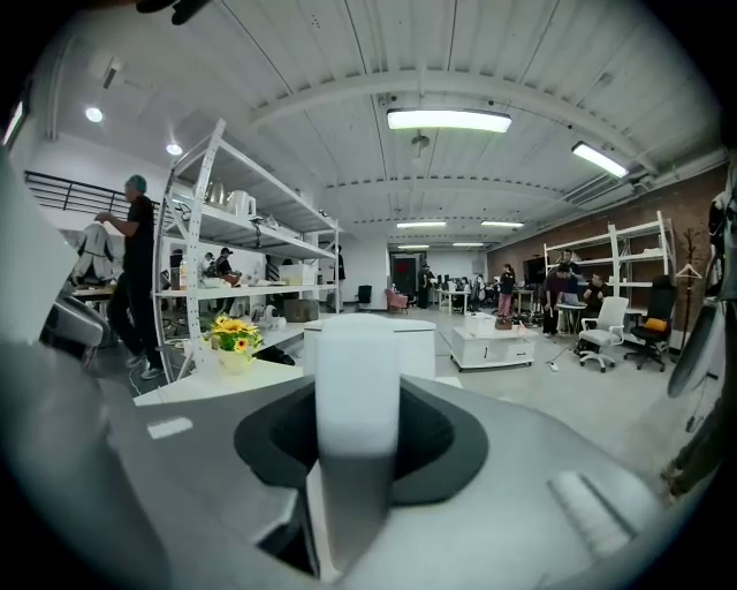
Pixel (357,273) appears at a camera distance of 18.9ft.
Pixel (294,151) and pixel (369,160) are 3.6ft apart.
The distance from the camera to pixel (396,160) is 7.4ft.
